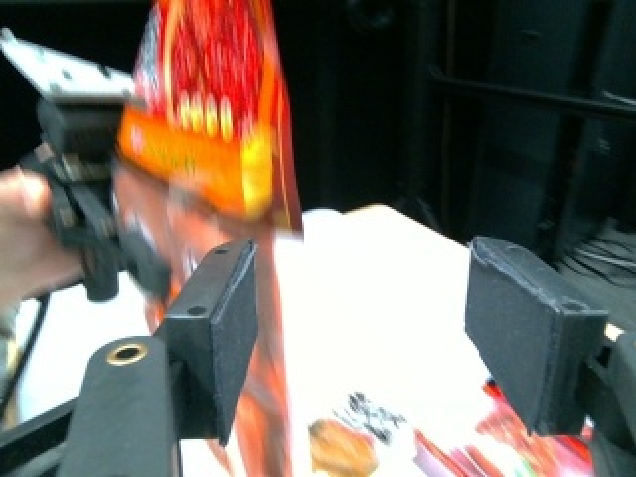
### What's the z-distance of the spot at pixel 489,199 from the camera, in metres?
1.728m

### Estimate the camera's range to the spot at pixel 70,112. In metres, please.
0.243m

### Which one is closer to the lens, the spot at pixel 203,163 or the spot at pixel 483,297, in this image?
The spot at pixel 483,297

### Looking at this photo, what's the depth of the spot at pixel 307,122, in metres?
1.516m

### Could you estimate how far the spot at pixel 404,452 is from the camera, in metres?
0.332m

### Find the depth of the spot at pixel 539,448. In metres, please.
0.314m

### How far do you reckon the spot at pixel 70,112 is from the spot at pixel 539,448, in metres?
0.384m

